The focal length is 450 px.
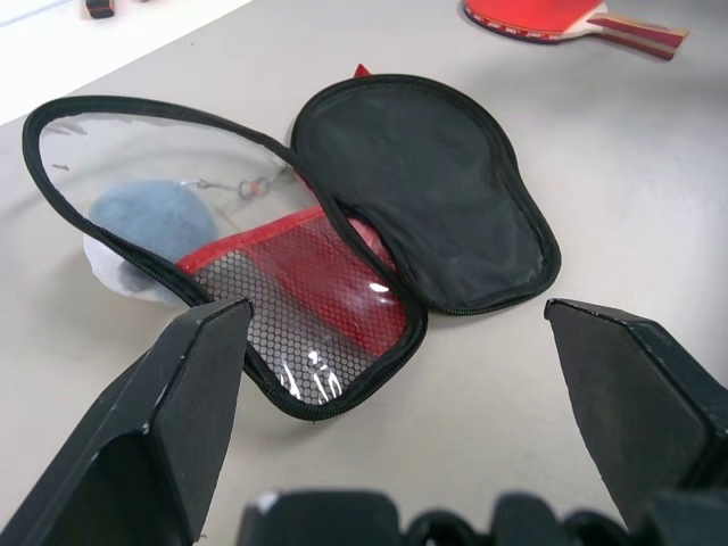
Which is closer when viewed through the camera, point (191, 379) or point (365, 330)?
point (191, 379)

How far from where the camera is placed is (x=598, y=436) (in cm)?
8.3

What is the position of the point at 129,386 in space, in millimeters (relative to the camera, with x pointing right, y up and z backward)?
(-34, -16, -64)

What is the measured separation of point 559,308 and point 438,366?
0.138m

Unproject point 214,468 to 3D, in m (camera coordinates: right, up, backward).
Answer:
(-0.026, -0.034, -0.078)

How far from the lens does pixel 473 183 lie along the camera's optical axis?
1.035 ft

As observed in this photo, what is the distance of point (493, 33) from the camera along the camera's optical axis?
1.477 feet

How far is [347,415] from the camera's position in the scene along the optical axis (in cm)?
21.3

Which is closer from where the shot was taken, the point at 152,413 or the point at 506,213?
the point at 152,413

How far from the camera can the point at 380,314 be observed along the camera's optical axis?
0.806 ft

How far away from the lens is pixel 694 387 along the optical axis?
0.064 metres

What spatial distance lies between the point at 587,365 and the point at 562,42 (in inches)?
18.20

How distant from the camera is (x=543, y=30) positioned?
44.2 cm

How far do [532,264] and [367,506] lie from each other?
251mm

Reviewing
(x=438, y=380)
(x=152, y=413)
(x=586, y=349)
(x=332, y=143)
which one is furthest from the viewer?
(x=332, y=143)

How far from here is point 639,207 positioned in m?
0.312

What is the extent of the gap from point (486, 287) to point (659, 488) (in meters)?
0.201

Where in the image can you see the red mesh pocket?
[300,291]
